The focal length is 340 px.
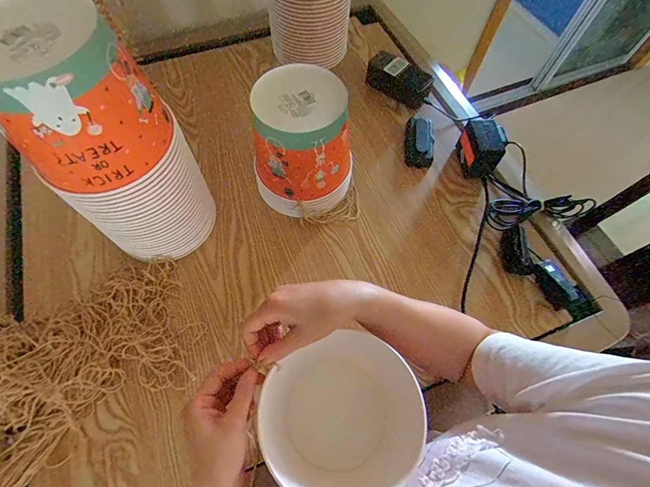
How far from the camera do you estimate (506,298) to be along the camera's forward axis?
53.4cm

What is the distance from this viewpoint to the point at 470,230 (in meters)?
0.58

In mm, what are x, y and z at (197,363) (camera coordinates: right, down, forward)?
(-178, 167, 473)

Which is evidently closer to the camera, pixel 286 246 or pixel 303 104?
pixel 303 104

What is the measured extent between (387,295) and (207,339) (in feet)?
0.92

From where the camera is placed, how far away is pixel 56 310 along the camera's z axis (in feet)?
1.62

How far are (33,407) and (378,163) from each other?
2.050 feet

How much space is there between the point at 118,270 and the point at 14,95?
304 millimetres

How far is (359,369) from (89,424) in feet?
1.17

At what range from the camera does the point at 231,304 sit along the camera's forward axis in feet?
1.69

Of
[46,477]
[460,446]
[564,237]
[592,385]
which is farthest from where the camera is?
[564,237]

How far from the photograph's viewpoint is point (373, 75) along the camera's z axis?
28.05 inches

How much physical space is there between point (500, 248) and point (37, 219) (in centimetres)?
76.6

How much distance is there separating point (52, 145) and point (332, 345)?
385 mm

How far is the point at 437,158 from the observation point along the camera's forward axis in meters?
0.66

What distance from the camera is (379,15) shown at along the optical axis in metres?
0.83

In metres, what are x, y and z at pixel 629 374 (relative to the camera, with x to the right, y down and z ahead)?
(0.231, 0.100, 0.263)

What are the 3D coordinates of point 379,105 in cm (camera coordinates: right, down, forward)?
(11.4, -28.8, 71.2)

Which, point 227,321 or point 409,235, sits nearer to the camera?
point 227,321

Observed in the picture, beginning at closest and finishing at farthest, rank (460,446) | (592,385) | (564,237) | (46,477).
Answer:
(592,385)
(460,446)
(46,477)
(564,237)

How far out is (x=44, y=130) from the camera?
30.0cm

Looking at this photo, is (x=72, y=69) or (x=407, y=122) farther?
(x=407, y=122)

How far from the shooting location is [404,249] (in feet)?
1.86
